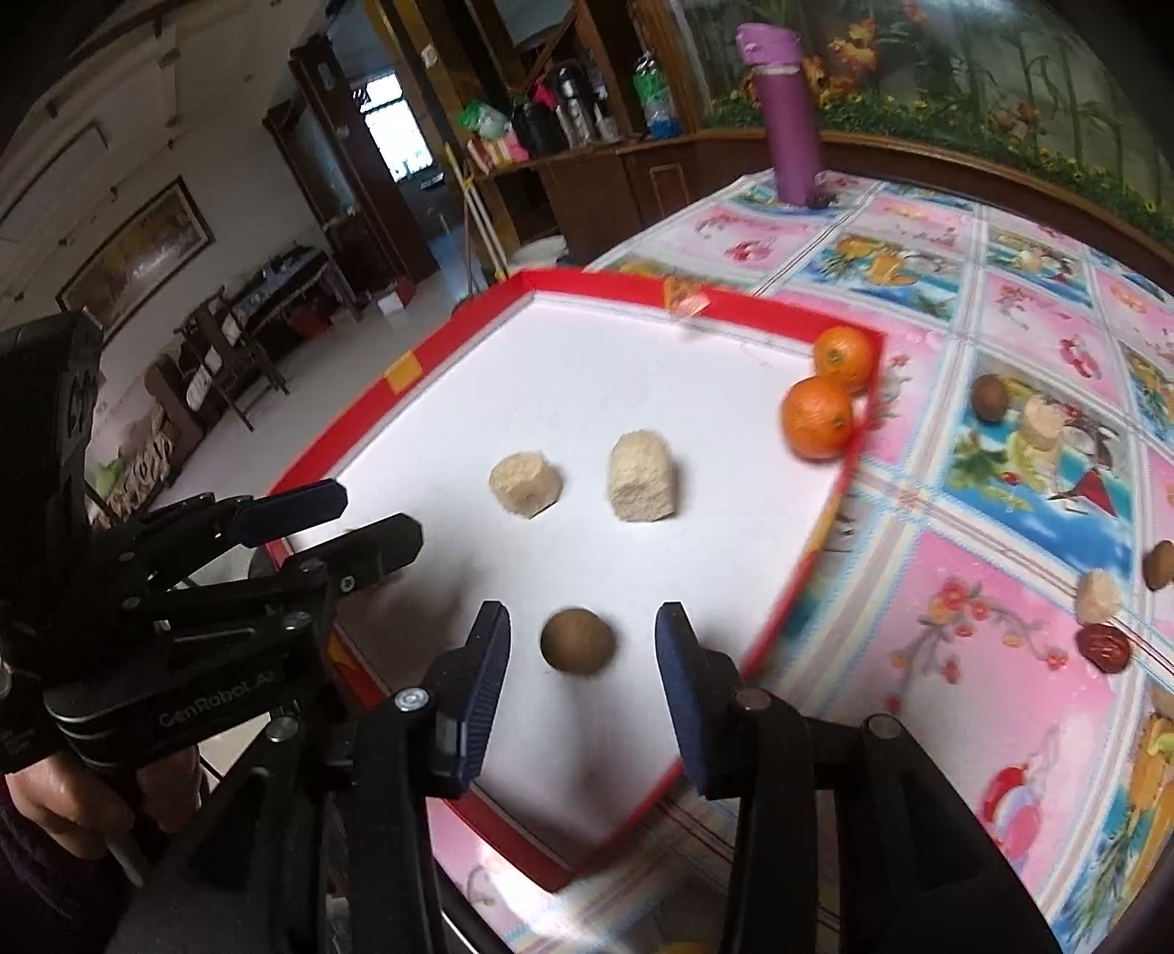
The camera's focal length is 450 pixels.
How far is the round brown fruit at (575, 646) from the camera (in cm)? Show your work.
Physical size: about 2.1 cm
Edges: (560, 672), (595, 614)
Apparent size = sqrt((595 - 560)^2 + (672 - 614)^2) = 68 px
Depth = focal length * physical size / apparent size = 450 * 2.1 / 68 = 13.9 cm
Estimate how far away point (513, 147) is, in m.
1.35
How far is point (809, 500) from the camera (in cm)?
16.1
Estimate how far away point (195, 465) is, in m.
2.63
